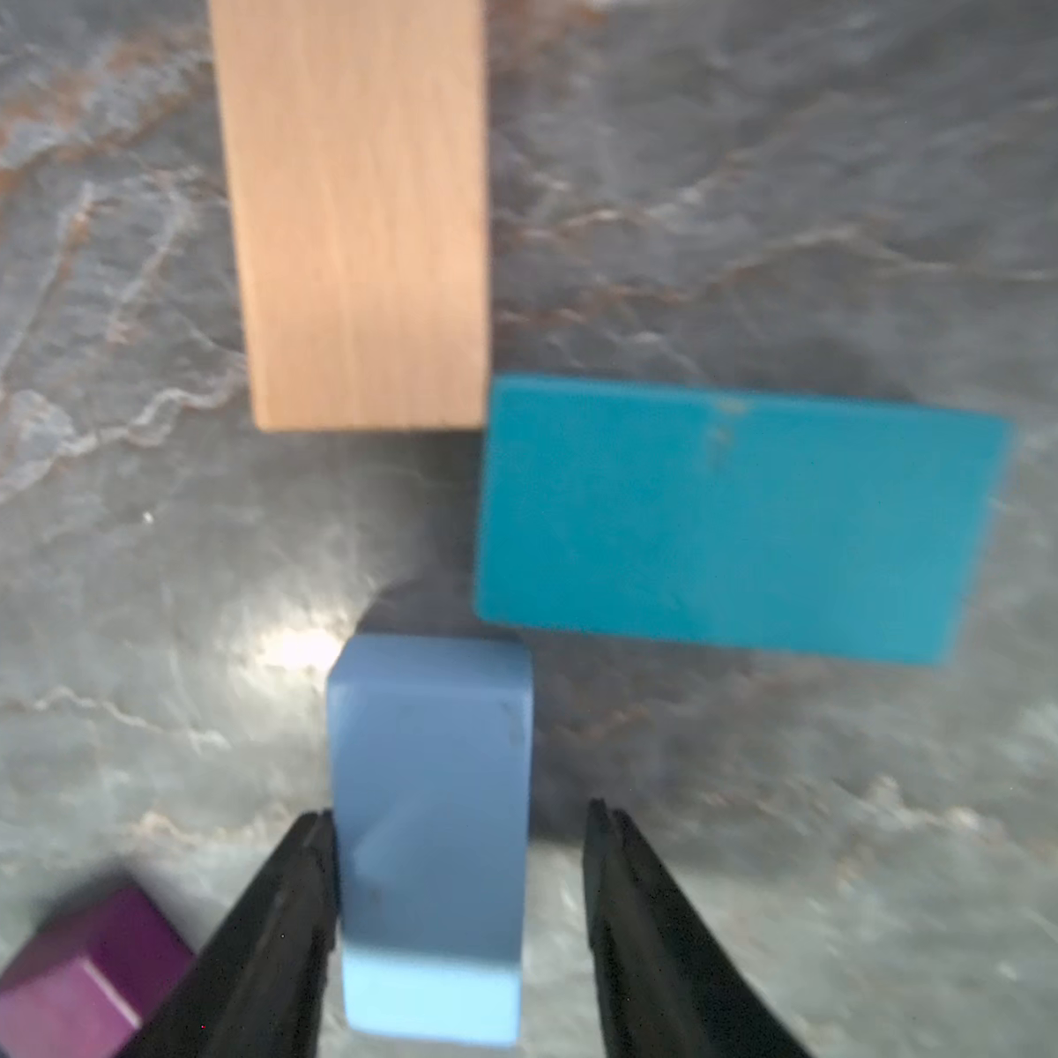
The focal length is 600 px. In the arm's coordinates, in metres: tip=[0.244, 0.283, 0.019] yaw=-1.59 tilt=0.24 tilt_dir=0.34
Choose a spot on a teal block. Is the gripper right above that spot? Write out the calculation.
Teal block: pixel (731, 521)
Where the gripper would land: (457, 856)
Gap right in the image ≈ 0.033 m
Gap up in the image ≈ 0.055 m
Image right, in the arm's axes = (cos(yaw), sin(yaw)) = (cos(-1.59), sin(-1.59)) = (-0.019, -1.000)
Image up, in the arm's axes = (-sin(yaw), cos(yaw)) = (1.000, -0.019)
Move = gap right * image right + gap up * image up = 0.033 * (-0.019, -1.000) + 0.055 * (1.000, -0.019) = (0.054, -0.034) m
New position = tip + move = (0.244, 0.283) + (0.054, -0.034) = (0.298, 0.249) m
Distance to move = sqrt(0.054^2 + (-0.034)^2) = 0.064 m
Lined up (within 0.02 m)? 0.064 >= 0.02, so no
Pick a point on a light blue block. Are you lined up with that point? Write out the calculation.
Light blue block: pixel (428, 823)
Where the gripper would land: (457, 856)
Gap right in the image ≈ -0.004 m
Gap up in the image ≈ 0.011 m
Image right, in the arm's axes = (cos(yaw), sin(yaw)) = (cos(-1.59), sin(-1.59)) = (-0.019, -1.000)
Image up, in the arm's axes = (-sin(yaw), cos(yaw)) = (1.000, -0.019)
Move = gap right * image right + gap up * image up = -0.004 * (-0.019, -1.000) + 0.011 * (1.000, -0.019) = (0.011, 0.004) m
New position = tip + move = (0.244, 0.283) + (0.011, 0.004) = (0.255, 0.287) m
Distance to move = sqrt(0.011^2 + 0.004^2) = 0.012 m
Lined up (within 0.02 m)? 0.012 < 0.02, so yes
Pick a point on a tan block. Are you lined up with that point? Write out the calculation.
Tan block: pixel (359, 211)
Where the gripper would land: (457, 856)
Gap right in the image ≈ -0.012 m
Gap up in the image ≈ 0.087 m
Image right, in the arm's axes = (cos(yaw), sin(yaw)) = (cos(-1.59), sin(-1.59)) = (-0.019, -1.000)
Image up, in the arm's axes = (-sin(yaw), cos(yaw)) = (1.000, -0.019)
Move = gap right * image right + gap up * image up = -0.012 * (-0.019, -1.000) + 0.087 * (1.000, -0.019) = (0.087, 0.010) m
New position = tip + move = (0.244, 0.283) + (0.087, 0.010) = (0.331, 0.293) m
Distance to move = sqrt(0.087^2 + 0.010^2) = 0.088 m
Lined up (within 0.02 m)? 0.088 >= 0.02, so no
